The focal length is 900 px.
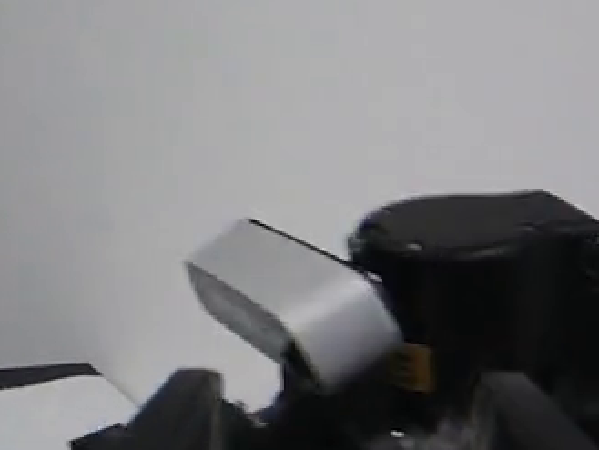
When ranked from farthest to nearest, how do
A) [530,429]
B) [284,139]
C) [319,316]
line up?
[284,139]
[319,316]
[530,429]

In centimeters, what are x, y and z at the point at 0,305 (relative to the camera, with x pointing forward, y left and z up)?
(102.5, 33.1, -8.9)

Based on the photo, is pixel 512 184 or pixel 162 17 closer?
pixel 512 184

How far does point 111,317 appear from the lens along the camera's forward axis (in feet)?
3.17

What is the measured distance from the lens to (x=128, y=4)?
3.037 ft

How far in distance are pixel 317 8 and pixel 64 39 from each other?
11.65 inches

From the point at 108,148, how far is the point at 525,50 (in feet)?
1.46

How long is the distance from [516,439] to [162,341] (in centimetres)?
86.5

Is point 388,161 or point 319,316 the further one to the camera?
point 388,161

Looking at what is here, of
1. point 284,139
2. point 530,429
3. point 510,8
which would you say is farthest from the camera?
point 284,139

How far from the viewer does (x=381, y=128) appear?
0.81 metres

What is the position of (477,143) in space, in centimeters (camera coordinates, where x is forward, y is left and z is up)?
(77.2, -15.5, 7.1)

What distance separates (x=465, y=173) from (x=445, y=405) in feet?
1.69

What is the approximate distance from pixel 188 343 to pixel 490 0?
450 mm

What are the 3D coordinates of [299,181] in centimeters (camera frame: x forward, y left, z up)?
(84.8, 0.0, 4.1)

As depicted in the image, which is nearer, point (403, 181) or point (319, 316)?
point (319, 316)

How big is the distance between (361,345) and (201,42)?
2.239 ft

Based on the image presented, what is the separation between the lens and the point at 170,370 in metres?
0.94

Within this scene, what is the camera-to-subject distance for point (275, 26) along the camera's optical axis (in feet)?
2.80

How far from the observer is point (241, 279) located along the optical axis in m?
0.25

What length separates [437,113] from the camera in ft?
2.58

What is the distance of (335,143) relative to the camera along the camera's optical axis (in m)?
0.83

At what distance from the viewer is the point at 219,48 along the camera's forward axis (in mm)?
883
